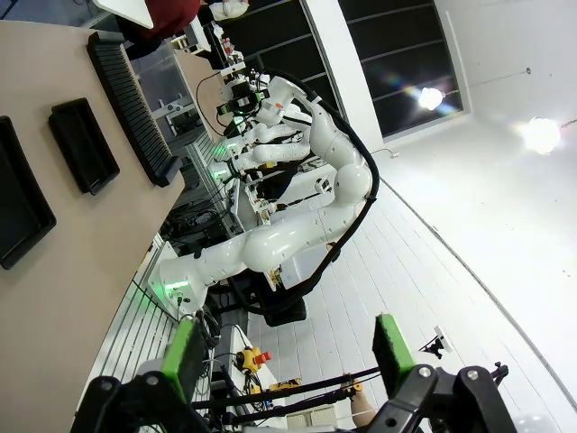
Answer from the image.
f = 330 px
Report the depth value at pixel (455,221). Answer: 2929 mm
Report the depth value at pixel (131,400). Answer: 85 mm
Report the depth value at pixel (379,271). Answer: 2907 mm
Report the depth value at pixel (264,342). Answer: 2804 mm
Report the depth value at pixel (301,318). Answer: 2744 mm
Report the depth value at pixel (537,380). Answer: 1394 mm
